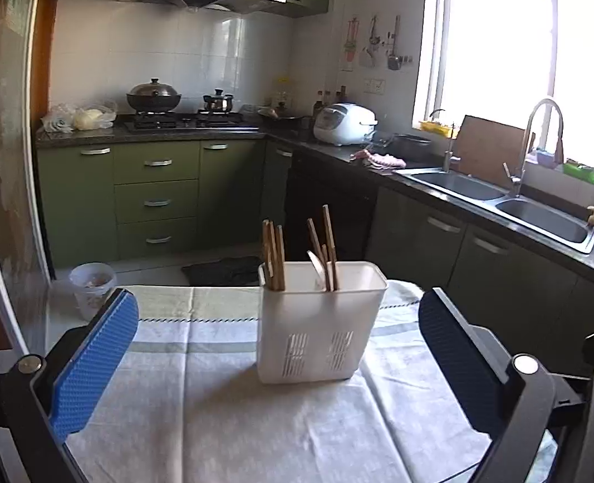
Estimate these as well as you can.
Which has the larger distance to the camera, the spot at pixel [376, 46] or the spot at pixel [96, 335]? Answer: The spot at pixel [376, 46]
i need the depth for the spot at pixel [222, 140] Answer: Approx. 1.75 m
How far does the camera sit from the spot at pixel [177, 5]? Answer: Approx. 1.70 m
dist the spot at pixel [177, 5] to the spot at pixel [222, 140]? Answer: Approx. 1.00 m
